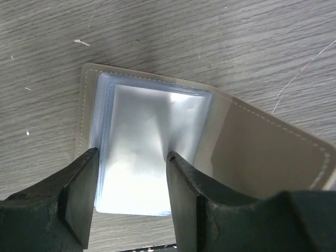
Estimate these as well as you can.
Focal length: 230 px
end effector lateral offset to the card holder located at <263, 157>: 6.0 cm to the right
